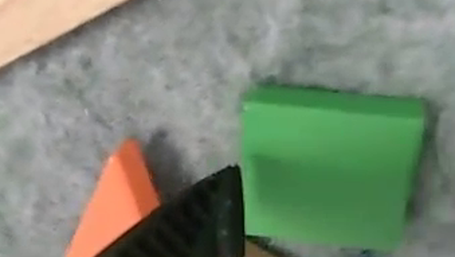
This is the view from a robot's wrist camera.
Measure the width of the green square from the image. (Unit: millimeters)

36

Can you measure the orange triangle located at [125, 199] to the green square located at [330, 159]? (Unit: millimeters)

46

Distance of the green square from the lens? (Unit: millimeters)

121

